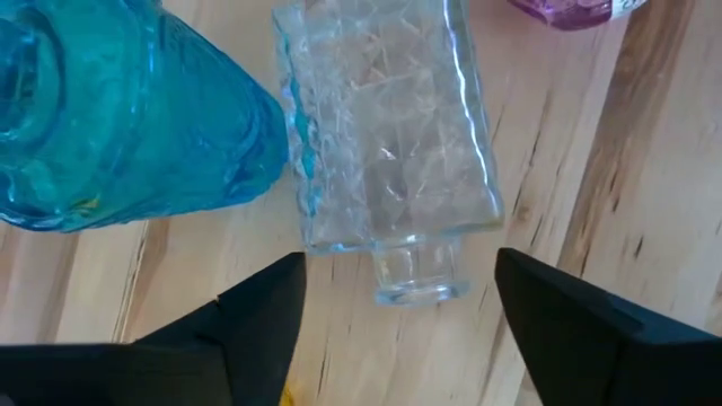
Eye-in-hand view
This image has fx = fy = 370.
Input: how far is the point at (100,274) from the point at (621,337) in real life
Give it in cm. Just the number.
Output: 22.2
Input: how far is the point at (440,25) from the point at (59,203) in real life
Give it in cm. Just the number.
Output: 10.0
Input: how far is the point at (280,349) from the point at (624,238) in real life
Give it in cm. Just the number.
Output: 11.4
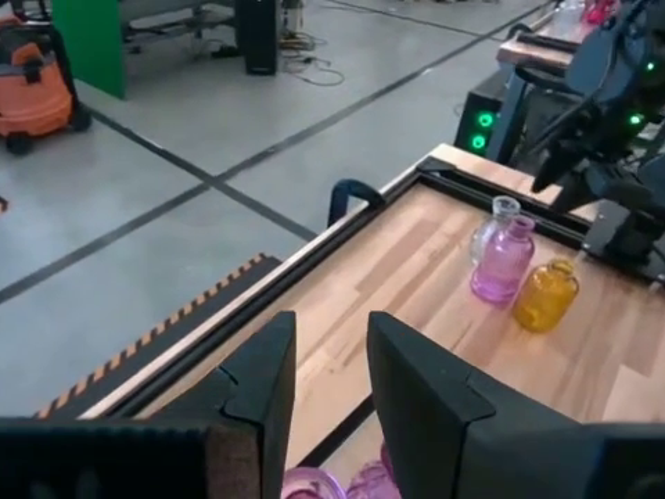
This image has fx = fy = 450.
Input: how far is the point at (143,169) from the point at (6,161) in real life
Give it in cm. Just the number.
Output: 78.5
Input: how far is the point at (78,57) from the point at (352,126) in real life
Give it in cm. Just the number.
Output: 203.8
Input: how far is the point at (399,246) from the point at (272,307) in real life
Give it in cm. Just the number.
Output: 24.8
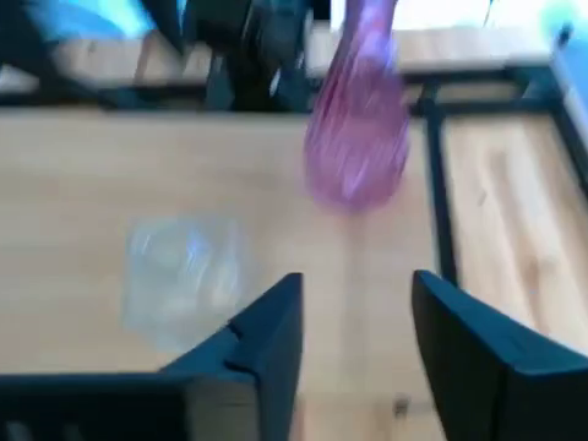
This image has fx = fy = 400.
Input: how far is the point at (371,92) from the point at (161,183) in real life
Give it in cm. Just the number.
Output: 16.3
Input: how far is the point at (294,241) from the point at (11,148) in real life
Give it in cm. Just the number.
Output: 23.5
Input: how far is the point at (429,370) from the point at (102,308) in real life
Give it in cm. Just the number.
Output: 22.1
